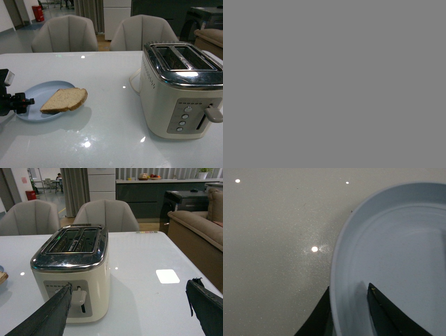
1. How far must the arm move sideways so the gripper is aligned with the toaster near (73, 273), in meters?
0.08m left
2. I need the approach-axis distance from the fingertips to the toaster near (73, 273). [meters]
0.12m
